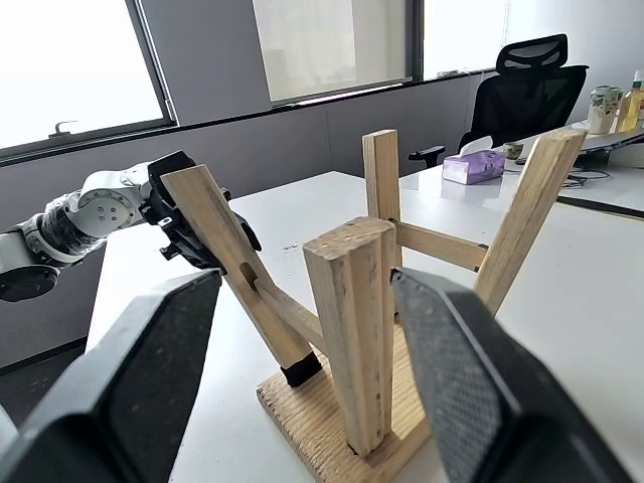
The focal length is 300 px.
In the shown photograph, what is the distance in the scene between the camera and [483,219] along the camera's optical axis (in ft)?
1.98

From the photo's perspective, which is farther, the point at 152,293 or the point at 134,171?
the point at 134,171

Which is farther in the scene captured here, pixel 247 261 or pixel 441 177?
pixel 441 177

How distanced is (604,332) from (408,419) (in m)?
0.25

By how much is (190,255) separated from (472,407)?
261mm

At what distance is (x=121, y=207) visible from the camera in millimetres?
330

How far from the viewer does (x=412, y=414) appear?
25.0 cm

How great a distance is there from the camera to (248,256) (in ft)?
0.86

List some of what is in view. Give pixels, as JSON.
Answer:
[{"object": "office chair", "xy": [528, 81]}]

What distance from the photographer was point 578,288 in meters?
0.39

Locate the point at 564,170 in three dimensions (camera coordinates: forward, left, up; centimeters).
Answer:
(14.5, -11.7, 4.2)

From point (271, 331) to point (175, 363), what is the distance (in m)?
0.20

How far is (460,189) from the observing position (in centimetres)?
75.4

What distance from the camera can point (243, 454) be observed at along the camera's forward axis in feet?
0.89

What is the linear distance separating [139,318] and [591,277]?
52.3 centimetres

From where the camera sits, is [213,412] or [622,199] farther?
[622,199]

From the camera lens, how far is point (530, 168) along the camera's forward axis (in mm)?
148

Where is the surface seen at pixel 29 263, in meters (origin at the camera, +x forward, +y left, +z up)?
(0.335, 0.318, -0.005)
